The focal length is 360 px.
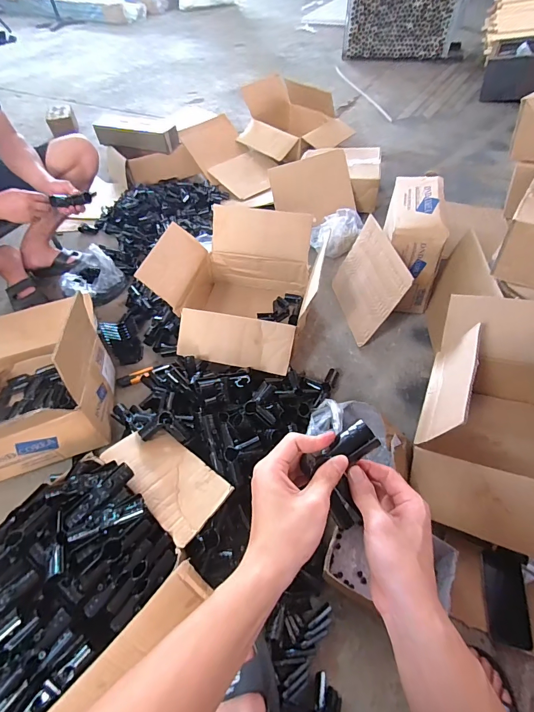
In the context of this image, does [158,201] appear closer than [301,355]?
No

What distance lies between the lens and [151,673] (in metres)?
0.245

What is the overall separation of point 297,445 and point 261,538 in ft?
0.297

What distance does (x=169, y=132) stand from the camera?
5.396 ft

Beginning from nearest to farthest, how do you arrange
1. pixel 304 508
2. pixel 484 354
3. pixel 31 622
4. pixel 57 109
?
pixel 304 508 → pixel 31 622 → pixel 484 354 → pixel 57 109

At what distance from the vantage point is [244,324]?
95.8cm

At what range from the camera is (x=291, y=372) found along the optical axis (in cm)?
93.8

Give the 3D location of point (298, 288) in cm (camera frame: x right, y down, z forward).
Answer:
(10.3, -22.3, 120.0)

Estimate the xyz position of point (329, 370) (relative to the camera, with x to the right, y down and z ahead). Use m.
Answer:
(0.173, 0.039, 1.001)

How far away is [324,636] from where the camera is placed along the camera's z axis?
64.0cm

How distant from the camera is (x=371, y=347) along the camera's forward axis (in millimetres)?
1061

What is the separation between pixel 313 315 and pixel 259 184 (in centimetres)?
82.9

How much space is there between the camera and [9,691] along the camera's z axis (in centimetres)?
50.8

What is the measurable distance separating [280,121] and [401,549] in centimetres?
224.7

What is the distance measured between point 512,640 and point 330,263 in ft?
3.610

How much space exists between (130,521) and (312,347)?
662 mm

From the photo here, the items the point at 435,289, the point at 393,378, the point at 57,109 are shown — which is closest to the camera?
the point at 393,378

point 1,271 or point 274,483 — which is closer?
point 274,483

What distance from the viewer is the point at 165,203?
1.513 meters

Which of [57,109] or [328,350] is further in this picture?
[57,109]

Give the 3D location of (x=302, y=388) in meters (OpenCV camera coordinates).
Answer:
(0.089, 0.082, 0.923)

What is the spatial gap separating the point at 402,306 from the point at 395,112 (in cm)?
192.3

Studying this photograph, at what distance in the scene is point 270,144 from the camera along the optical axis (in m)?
1.761
